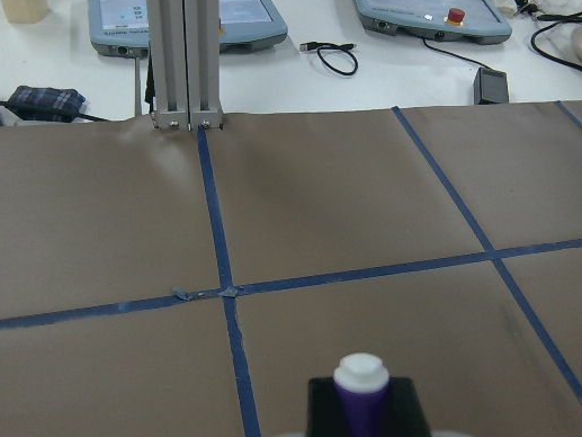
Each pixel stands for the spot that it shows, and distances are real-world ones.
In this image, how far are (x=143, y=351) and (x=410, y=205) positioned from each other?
28.1 cm

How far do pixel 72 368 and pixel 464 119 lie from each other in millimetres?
502

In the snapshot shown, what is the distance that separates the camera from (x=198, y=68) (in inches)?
20.09

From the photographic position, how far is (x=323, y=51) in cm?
88.0

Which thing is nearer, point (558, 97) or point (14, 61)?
point (14, 61)

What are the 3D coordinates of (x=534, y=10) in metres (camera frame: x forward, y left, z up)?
(1.098, -0.522, 0.447)

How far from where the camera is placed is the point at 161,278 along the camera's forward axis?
0.420 metres

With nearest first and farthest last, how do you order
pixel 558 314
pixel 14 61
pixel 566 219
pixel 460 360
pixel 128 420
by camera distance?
1. pixel 128 420
2. pixel 460 360
3. pixel 558 314
4. pixel 566 219
5. pixel 14 61

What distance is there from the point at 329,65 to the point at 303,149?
34.2 centimetres

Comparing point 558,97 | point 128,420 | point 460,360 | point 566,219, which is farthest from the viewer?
point 558,97

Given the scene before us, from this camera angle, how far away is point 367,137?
58.4 centimetres

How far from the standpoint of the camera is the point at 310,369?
1.225 feet

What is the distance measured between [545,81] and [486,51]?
0.400ft

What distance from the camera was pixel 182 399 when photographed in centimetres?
35.1

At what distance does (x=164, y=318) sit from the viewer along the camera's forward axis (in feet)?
1.294

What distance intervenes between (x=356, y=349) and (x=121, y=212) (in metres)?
0.236

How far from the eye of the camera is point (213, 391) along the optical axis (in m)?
0.357

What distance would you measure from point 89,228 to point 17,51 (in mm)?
469

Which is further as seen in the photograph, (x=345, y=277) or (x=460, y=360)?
(x=345, y=277)

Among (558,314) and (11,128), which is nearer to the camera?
(558,314)

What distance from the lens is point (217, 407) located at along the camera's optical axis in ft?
1.146

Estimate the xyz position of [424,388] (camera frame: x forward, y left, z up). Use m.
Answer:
(0.371, -0.097, -0.122)

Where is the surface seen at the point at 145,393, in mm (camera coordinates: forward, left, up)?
(352, 96, -117)
